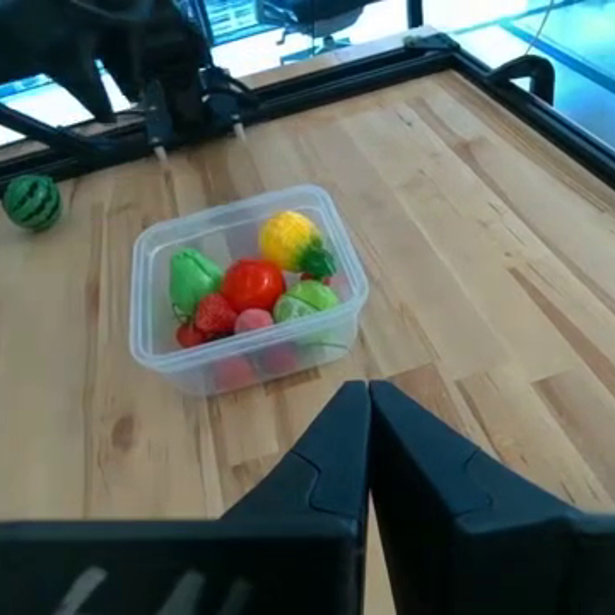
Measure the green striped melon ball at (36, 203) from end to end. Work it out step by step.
Physical span ~ 6.1 cm
Edges: (2, 203), (60, 203)
Span in pixels = 60 - 2 = 58 px
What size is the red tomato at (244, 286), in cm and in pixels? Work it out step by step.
Physical span ~ 5.0 cm
Edges: (221, 286), (284, 286)
Span in pixels = 284 - 221 = 63 px
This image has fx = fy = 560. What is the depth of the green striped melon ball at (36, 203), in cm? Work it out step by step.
Distance from the camera = focal length * physical span / span in pixels = 560 * 6.1 / 58 = 58.9 cm
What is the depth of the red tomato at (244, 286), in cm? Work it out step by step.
Distance from the camera = focal length * physical span / span in pixels = 560 * 5.0 / 63 = 44.4 cm
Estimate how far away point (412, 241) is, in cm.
50.7
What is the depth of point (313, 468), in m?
0.069
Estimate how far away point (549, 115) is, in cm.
60.5
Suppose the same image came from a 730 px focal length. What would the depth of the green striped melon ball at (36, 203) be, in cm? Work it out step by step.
Distance from the camera = focal length * physical span / span in pixels = 730 * 6.1 / 58 = 76.8 cm
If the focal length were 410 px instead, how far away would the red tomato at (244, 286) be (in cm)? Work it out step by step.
Distance from the camera = focal length * physical span / span in pixels = 410 * 5.0 / 63 = 32.5 cm
